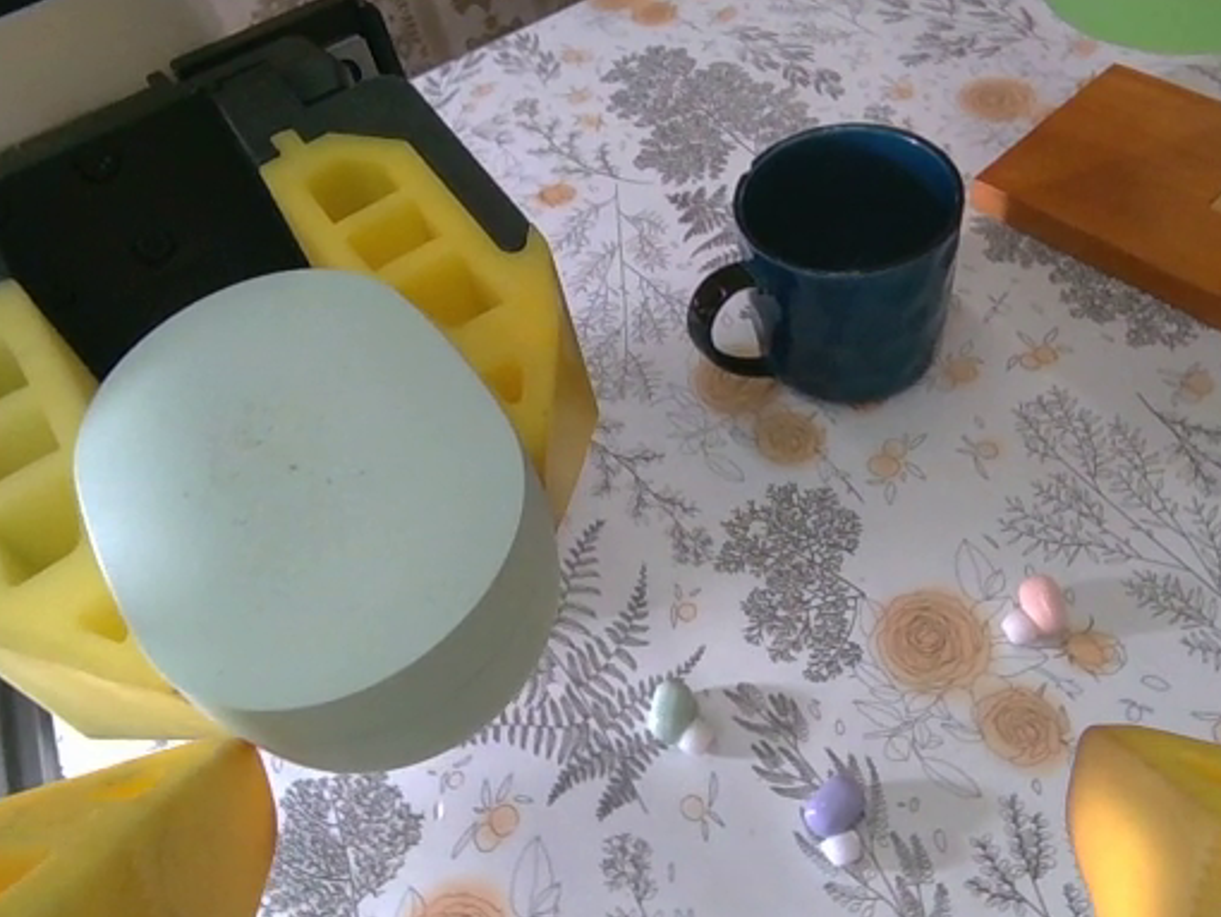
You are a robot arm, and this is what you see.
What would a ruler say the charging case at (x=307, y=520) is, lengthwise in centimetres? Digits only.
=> 5.7
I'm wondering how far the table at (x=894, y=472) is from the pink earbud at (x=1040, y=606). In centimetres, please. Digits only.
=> 8.2
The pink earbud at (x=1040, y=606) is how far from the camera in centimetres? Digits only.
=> 32.8
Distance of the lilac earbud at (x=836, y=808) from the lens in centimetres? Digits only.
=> 30.0
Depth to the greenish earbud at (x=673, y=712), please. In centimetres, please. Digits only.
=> 32.9
